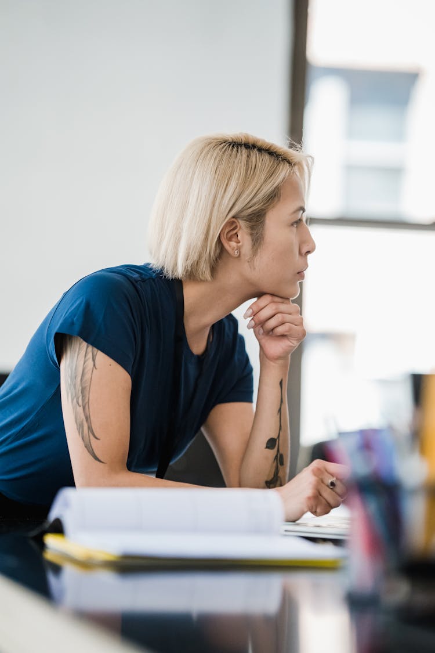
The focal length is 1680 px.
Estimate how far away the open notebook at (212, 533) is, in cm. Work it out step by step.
Endpoints: (47, 550), (343, 552)
Physical span: about 23.3 cm
Apparent span = sqrt((343 - 47)^2 + (552 - 550)^2) = 296 px
Distance = focal length * physical span / apparent span = 1680 * 23.3 / 296 = 132.2 cm
